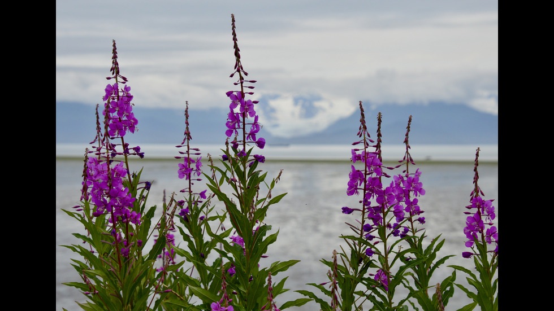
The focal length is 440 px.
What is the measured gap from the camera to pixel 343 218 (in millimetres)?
11273

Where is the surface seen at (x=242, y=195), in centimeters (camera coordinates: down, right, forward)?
(27, -24, 299)

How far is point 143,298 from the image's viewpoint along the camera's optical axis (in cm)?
298

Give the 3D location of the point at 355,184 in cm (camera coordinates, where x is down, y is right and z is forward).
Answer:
(20, 54, 303)

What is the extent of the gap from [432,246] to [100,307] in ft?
8.06

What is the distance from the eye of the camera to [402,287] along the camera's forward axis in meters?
6.63

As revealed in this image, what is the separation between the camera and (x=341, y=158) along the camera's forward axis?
36.5m

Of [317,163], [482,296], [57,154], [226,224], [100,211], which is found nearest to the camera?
[100,211]

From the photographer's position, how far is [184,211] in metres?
3.74

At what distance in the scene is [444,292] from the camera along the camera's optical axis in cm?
345

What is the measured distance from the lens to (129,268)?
2.80m

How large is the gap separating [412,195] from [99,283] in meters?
2.42

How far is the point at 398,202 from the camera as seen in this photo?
323cm

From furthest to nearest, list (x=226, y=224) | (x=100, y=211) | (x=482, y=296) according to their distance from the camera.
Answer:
1. (x=226, y=224)
2. (x=482, y=296)
3. (x=100, y=211)

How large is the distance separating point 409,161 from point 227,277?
1617mm

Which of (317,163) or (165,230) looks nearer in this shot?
(165,230)

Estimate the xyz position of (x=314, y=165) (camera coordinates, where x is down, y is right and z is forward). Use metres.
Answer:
(0.67, 2.49, 29.09)

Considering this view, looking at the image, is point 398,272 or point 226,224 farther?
point 226,224

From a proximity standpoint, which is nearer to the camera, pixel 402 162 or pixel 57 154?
pixel 402 162

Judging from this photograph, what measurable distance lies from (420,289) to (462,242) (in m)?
6.52

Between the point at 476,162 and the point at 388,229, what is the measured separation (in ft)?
2.61

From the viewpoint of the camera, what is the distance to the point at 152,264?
3188mm

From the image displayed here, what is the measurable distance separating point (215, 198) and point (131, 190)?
32.9 ft
